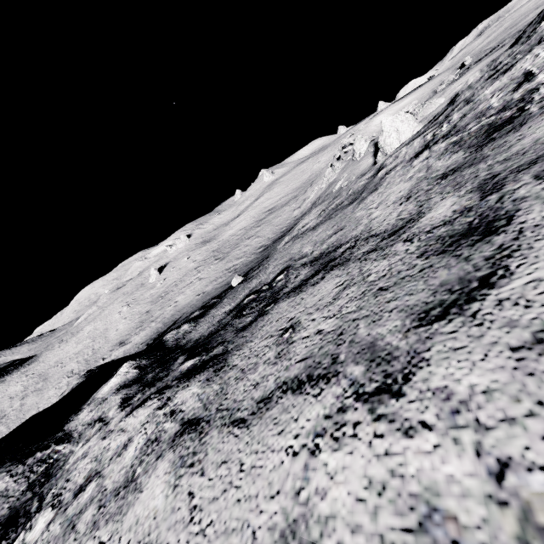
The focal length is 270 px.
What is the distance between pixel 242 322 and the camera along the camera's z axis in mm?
3375

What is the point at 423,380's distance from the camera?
1057 mm

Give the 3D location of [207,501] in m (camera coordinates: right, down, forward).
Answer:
(-0.30, 1.08, 1.28)

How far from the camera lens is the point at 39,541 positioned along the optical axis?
2004 mm

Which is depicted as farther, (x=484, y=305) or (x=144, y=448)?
(x=144, y=448)

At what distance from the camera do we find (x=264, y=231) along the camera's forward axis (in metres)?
38.7

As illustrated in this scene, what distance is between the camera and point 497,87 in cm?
311

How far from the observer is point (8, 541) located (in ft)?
8.44

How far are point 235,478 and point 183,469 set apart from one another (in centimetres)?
48

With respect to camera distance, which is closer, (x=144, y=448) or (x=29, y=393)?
(x=144, y=448)

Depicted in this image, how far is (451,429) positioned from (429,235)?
1434mm

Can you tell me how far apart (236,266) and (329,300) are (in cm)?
3093

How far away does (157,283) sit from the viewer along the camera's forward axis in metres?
57.7

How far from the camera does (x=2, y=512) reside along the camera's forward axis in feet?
9.59

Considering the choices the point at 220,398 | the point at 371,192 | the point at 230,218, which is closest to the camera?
the point at 220,398

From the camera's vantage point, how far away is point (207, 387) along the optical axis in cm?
229

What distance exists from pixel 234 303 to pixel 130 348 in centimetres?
3420

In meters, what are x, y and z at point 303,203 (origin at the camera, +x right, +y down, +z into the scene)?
(4.16, -9.17, 36.44)

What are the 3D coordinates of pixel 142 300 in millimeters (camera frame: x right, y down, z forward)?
(-26062, 5725, 54688)

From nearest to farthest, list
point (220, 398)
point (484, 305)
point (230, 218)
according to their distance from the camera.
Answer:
point (484, 305) < point (220, 398) < point (230, 218)

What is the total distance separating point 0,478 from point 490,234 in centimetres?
566

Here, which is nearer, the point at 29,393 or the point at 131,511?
the point at 131,511

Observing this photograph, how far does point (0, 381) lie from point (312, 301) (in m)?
85.3
